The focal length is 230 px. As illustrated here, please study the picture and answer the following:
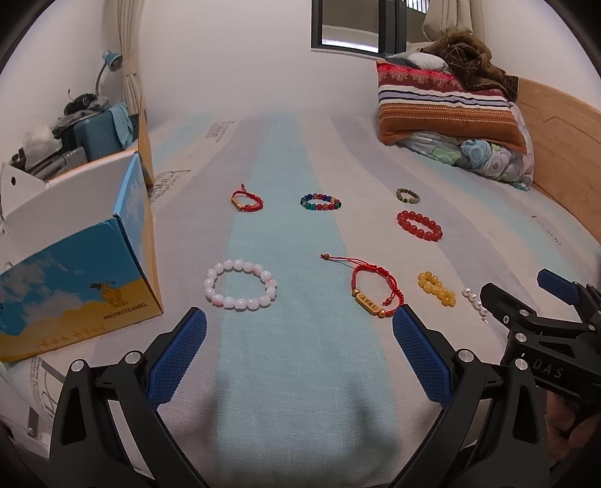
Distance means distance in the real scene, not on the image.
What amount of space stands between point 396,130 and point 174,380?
1018 millimetres

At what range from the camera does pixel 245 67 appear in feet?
3.03

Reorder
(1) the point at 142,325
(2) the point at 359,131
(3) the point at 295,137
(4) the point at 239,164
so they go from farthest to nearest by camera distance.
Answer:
(2) the point at 359,131, (3) the point at 295,137, (4) the point at 239,164, (1) the point at 142,325

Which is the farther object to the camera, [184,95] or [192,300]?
[184,95]

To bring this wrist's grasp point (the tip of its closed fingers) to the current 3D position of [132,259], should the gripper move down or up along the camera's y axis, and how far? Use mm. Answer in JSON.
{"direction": "up", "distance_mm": 24}

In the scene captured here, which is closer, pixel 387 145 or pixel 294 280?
pixel 294 280

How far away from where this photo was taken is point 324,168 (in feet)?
1.83

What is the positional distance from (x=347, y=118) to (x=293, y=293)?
1.14 metres

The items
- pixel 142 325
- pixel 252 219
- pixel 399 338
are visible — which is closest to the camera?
pixel 399 338

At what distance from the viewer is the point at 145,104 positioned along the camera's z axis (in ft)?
3.05

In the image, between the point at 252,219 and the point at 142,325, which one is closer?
the point at 142,325

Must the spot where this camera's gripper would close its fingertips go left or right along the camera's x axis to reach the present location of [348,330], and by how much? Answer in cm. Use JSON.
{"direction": "right", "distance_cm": 4.6}

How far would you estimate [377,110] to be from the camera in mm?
1115

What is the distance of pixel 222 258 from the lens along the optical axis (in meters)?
0.27

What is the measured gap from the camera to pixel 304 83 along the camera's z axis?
1011 mm

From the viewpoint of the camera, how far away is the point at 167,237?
304 millimetres

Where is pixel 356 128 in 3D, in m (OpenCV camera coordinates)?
(0.268, -0.554, 0.965)

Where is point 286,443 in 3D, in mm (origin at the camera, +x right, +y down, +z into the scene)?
(-9, 142, 121)

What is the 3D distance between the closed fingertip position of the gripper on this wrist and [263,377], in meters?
0.08

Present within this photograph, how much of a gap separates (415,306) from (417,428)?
0.13 meters

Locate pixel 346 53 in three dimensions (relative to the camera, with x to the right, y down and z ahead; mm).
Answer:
(254, -1044, 908)

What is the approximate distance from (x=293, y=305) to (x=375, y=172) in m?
0.47

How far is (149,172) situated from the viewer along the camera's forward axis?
0.40 m

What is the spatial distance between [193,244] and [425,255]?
32.1 centimetres

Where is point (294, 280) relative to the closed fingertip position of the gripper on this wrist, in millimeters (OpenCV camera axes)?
(-5, 3, 118)

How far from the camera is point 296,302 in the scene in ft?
0.74

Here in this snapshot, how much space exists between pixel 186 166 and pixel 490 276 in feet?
2.46
